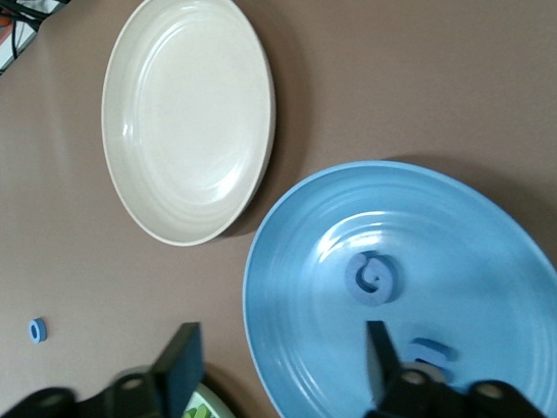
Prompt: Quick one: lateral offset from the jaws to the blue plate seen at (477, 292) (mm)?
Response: 100 right

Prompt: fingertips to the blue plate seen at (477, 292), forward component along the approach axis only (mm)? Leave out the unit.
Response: 43

